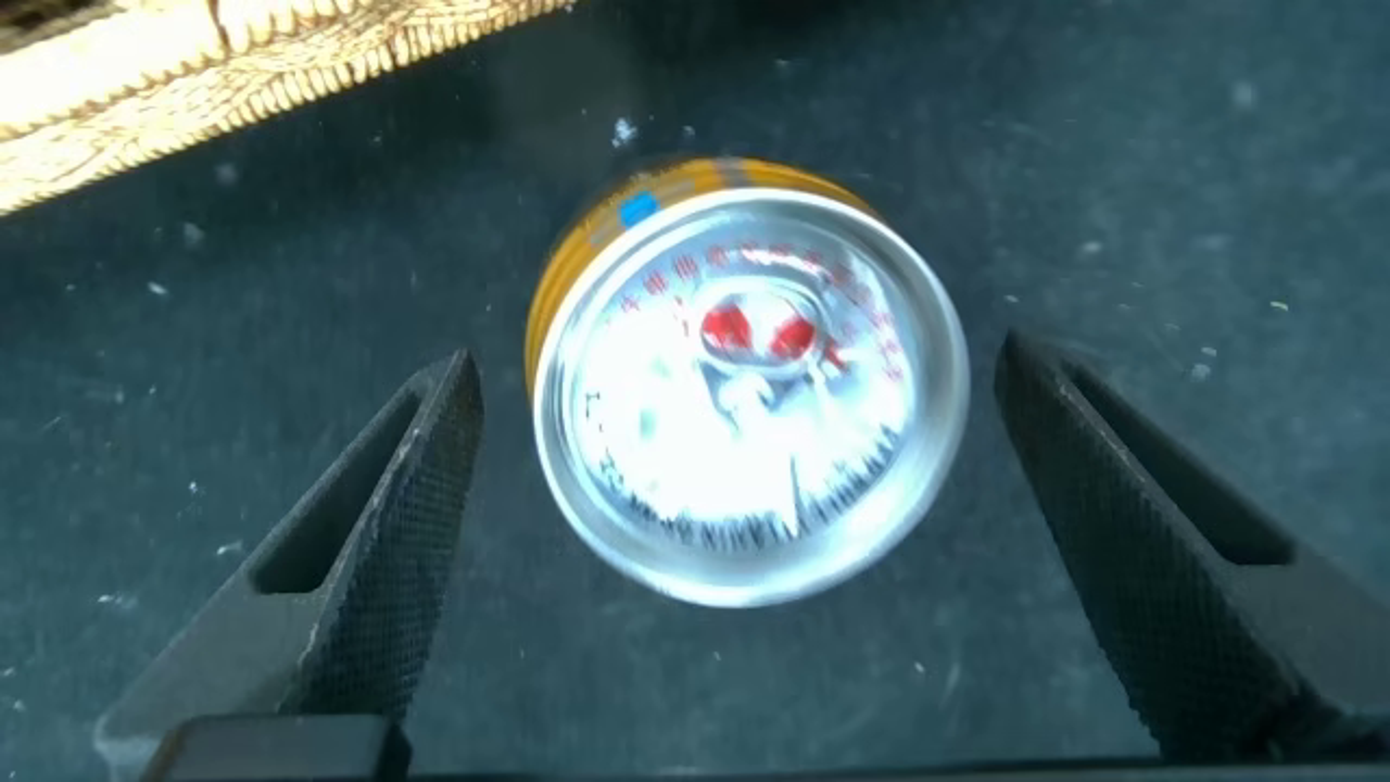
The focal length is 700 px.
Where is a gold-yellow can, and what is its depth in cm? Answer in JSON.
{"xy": [750, 394], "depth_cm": 9.7}
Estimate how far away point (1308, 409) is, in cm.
20.5
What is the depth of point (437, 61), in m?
0.155
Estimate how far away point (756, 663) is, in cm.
21.8
